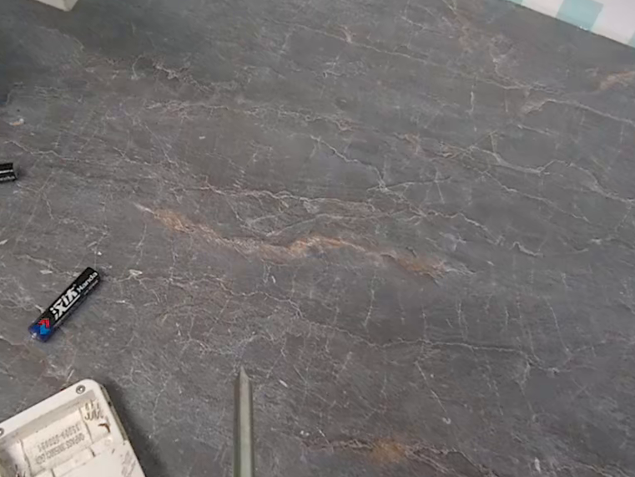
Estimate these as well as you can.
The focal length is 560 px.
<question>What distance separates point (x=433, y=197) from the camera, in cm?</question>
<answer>35.1 cm.</answer>
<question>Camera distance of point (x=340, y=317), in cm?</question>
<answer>29.3 cm.</answer>
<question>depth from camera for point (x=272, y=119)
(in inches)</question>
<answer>14.8 in.</answer>
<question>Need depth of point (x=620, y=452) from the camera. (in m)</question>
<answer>0.271 m.</answer>
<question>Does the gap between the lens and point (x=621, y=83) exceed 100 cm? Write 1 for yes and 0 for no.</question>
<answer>0</answer>
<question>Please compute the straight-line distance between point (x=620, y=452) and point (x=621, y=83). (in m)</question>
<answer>0.270 m.</answer>
